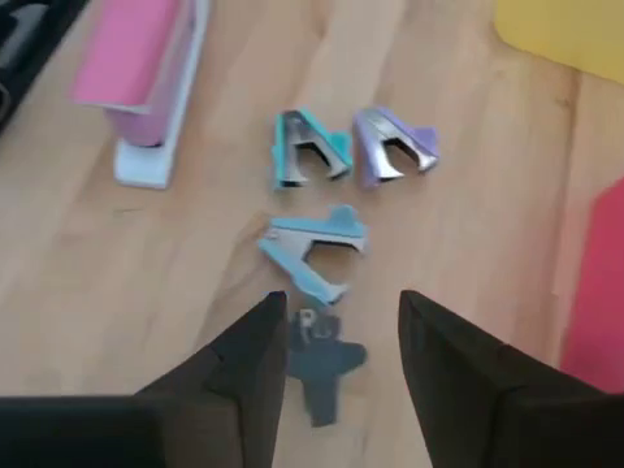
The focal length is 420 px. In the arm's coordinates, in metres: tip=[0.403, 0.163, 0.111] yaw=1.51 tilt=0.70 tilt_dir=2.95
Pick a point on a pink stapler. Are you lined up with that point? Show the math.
Pink stapler: at (135, 77)
Where the gripper would land if lowered straight down: (312, 338)
Gap right in the picture: about -0.077 m
Gap up in the picture: about 0.101 m
Picture right, in the arm's axes = (cos(yaw), sin(yaw)) = (cos(1.51), sin(1.51)) = (0.061, 0.998)
Picture up, in the arm's axes = (-sin(yaw), cos(yaw)) = (-0.998, 0.061)
Move = gap right * picture right + gap up * picture up = -0.077 * (0.061, 0.998) + 0.101 * (-0.998, 0.061) = (-0.105, -0.071) m
New position = tip + move = (0.403, 0.163) + (-0.105, -0.071) = (0.298, 0.092) m
Length of the move = sqrt((-0.105)^2 + (-0.071)^2) = 0.127 m
Lined up (within 0.02 m)? 0.127 >= 0.02, so no
